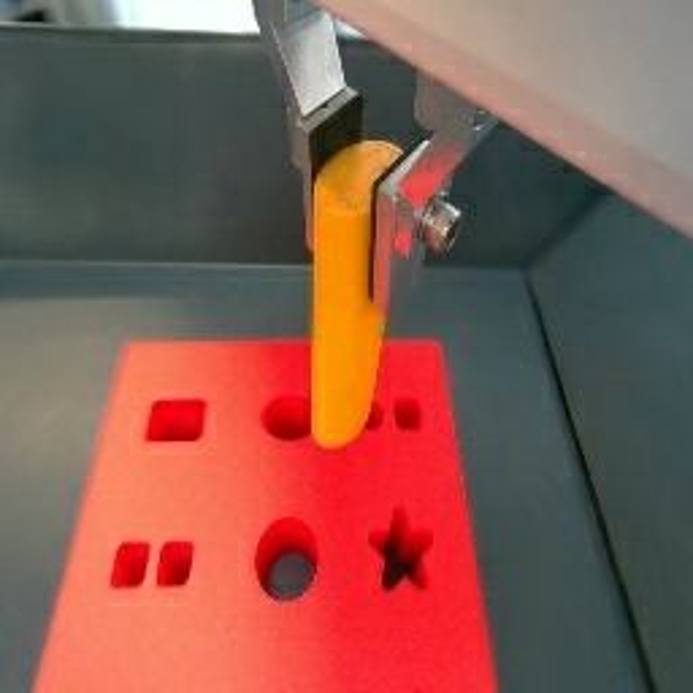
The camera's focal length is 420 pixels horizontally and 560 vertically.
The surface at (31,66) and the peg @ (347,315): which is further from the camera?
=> Looks like the surface at (31,66).
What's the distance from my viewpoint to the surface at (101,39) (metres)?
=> It's about 0.311 metres away.
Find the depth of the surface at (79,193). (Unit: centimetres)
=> It's roughly 36.8 centimetres from the lens.
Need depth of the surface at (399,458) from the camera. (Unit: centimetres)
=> 26.7 centimetres from the camera.
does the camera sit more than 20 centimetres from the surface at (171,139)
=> Yes.
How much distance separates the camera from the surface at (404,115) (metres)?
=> About 0.348 metres from the camera.
